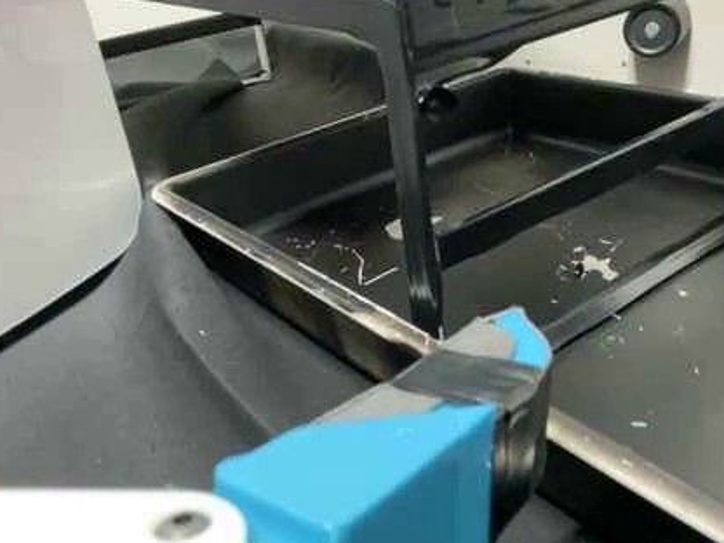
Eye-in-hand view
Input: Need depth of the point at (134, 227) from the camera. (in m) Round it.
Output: 0.43 m
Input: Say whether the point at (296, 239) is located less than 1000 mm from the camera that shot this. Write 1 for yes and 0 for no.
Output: 1
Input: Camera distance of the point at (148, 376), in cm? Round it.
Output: 34 cm
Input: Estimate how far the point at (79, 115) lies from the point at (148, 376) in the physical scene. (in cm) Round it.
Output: 14 cm
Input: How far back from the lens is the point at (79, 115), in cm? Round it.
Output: 39 cm
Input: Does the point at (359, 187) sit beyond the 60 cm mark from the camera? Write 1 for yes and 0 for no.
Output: 0
